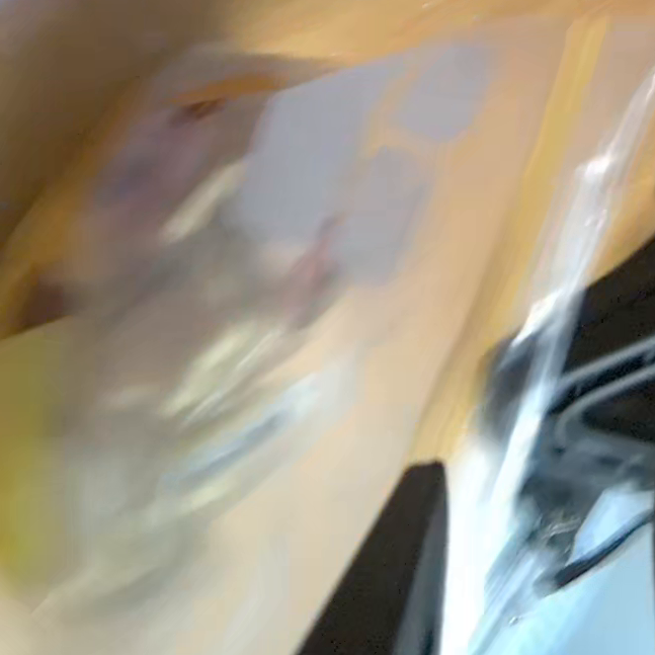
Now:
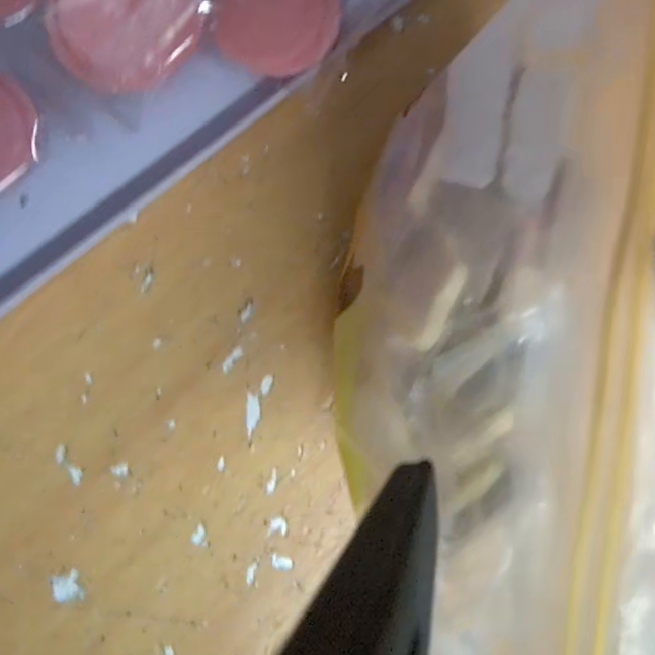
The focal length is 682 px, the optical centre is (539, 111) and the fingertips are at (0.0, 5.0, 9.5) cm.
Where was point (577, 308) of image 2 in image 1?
[363, 395]
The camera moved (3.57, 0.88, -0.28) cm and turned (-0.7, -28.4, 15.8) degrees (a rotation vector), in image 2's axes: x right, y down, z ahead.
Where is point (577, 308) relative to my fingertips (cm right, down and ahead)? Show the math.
Match in image 1: (363, 395)
Lens distortion: small
Without the rotation = (363, 395) rotated by (0.7, 28.4, -15.8) degrees = (790, 382)
Disparity in x = 790 - 577 = 213 px
Pixels from centre = 790 - 539 = 251 px
Depth = (focal length · move right - pixels from centre · move ahead) / disparity = (682 · 3.57 - 251 · (-0.28)) / 213 = (2434.74 - (-70.28)) / 213 = 2505.02 / 213 = 11.8 cm
Right of the camera ≈ 0.6 cm
Down from the camera ≈ 3.2 cm
Offset = (right, down, depth) - fingertips = (0.6, 3.2, 11.8) - (0.0, 5.0, 9.5) = (0.6, -1.8, 2.3) cm
Would the fingertips close on that exact spot? no
